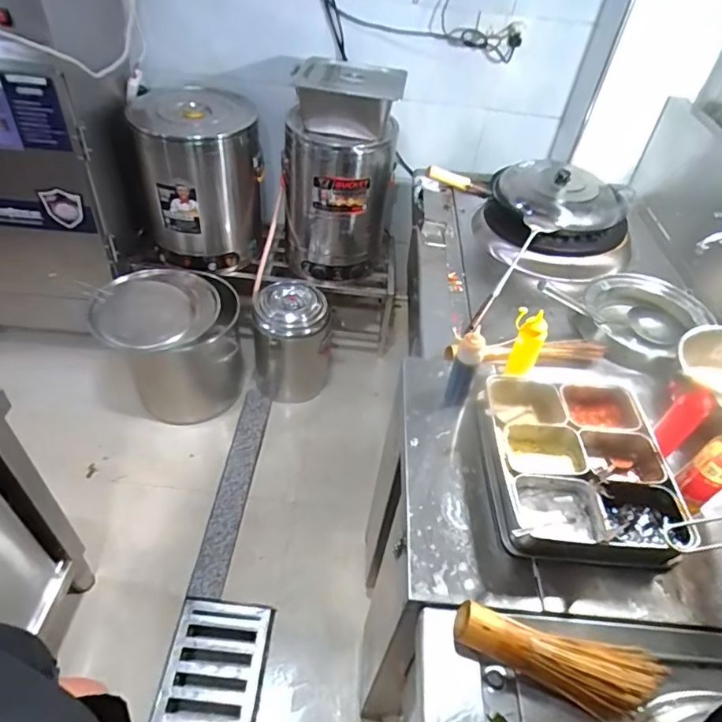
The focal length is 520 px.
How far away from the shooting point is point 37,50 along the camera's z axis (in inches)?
50.13

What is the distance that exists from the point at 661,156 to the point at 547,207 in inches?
15.19

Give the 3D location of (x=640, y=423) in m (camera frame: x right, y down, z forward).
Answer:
(0.485, 0.108, 0.922)

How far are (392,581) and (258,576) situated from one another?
375mm

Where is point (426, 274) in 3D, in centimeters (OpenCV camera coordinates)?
(17.6, -23.5, 142.1)

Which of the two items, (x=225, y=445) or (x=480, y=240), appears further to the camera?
(x=225, y=445)

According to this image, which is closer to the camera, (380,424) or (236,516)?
(236,516)

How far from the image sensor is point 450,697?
2.402ft

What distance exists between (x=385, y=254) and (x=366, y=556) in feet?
3.820

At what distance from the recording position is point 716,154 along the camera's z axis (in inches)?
52.56

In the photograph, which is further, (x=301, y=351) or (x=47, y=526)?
(x=301, y=351)

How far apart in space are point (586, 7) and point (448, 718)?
5.849 feet

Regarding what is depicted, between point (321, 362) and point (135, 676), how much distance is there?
40.63 inches

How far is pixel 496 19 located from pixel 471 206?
1.834ft

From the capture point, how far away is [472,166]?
185.0cm

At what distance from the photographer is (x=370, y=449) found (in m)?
1.714

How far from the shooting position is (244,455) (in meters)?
1.740

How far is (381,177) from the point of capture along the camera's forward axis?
1.655 meters

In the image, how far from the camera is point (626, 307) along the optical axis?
1.278m

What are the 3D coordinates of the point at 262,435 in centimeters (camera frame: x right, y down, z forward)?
(-34.1, 25.5, 179.5)

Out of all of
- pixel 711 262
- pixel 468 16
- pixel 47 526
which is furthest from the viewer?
pixel 468 16

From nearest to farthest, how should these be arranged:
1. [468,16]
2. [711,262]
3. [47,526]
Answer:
[47,526]
[711,262]
[468,16]

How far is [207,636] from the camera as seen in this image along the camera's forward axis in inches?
54.77
